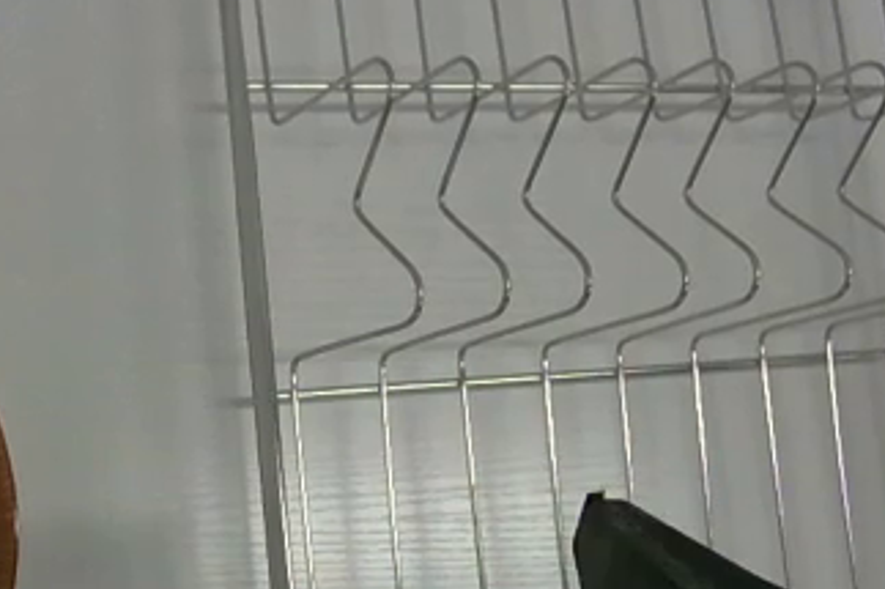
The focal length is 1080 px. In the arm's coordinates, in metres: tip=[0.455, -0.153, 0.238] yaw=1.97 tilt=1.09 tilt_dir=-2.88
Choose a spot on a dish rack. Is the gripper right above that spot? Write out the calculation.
Dish rack: pixel (661, 171)
Where the gripper would land: (136, 569)
Error right in the image: about 0.203 m
Error up in the image: about 0.157 m
Image right, in the arm's axes = (cos(yaw), sin(yaw)) = (cos(1.97), sin(1.97)) = (-0.389, 0.921)
Image up, in the arm's axes = (-sin(yaw), cos(yaw)) = (-0.921, -0.389)
Move = error right * image right + error up * image up = 0.203 * (-0.389, 0.921) + 0.157 * (-0.921, -0.389) = (-0.224, 0.126) m
Target = tip + move = (0.455, -0.153) + (-0.224, 0.126) = (0.231, -0.027) m
Distance to move = sqrt((-0.224)^2 + 0.126^2) = 0.257 m
Lined up (within 0.02 m)? 0.257 >= 0.02, so no
